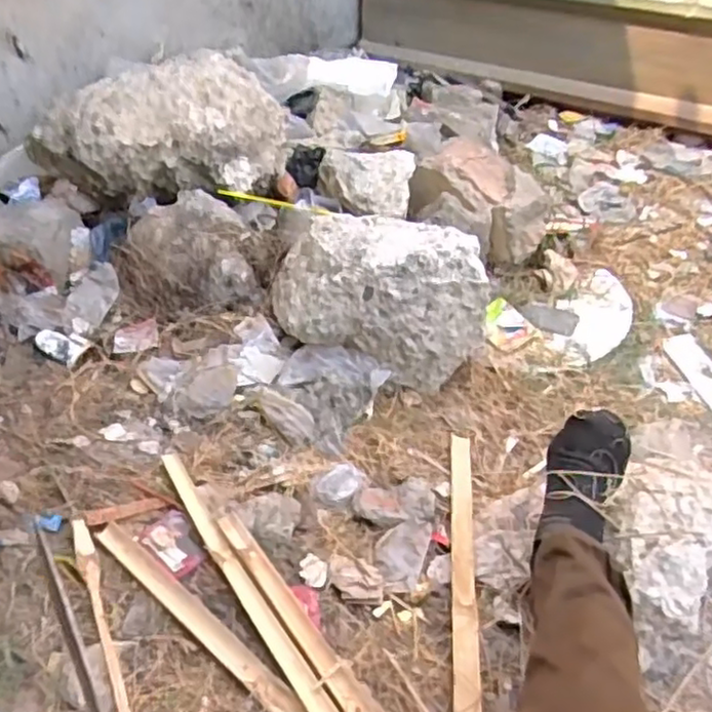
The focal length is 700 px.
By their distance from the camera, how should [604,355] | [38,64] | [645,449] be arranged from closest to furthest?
1. [645,449]
2. [604,355]
3. [38,64]

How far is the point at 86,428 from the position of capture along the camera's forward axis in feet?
3.429

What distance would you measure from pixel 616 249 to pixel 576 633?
881 mm

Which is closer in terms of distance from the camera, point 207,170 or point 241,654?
point 241,654

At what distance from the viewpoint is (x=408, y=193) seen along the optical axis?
51.77 inches

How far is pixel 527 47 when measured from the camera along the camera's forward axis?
1.786m

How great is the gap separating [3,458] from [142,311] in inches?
13.28

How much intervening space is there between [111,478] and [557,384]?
69.7 cm

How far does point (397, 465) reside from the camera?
100.9cm

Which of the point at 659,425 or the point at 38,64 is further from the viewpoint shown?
the point at 38,64

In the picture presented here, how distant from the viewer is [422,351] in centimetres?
106.2

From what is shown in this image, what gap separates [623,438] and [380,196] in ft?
2.174

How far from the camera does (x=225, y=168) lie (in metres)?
1.264

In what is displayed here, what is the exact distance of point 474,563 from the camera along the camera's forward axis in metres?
0.883

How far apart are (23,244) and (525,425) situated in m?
0.910

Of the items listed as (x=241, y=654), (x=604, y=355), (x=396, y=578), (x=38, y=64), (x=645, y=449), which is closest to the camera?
(x=241, y=654)

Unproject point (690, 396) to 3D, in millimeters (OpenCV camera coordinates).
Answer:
(542, 66, 1130)

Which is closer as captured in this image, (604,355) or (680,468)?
(680,468)

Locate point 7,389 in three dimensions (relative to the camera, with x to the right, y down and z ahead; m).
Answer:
(-0.542, 0.052, 1.086)

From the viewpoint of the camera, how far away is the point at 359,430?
1059 mm

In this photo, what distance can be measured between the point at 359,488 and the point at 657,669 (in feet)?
1.382

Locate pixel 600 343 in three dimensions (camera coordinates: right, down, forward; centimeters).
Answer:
(42.1, -2.2, 120.3)

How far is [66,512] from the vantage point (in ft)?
3.049
